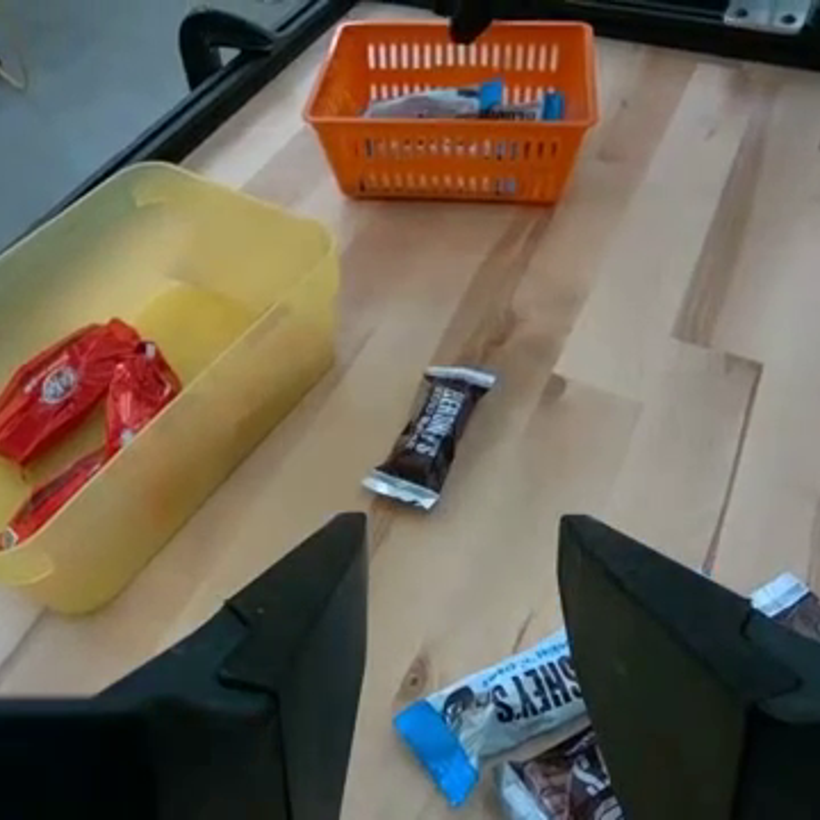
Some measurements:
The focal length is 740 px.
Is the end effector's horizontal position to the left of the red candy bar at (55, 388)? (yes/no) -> No.
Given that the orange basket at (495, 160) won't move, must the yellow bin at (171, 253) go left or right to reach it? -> Right.
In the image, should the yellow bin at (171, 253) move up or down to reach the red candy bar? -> Down.
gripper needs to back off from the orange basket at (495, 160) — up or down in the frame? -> Down.
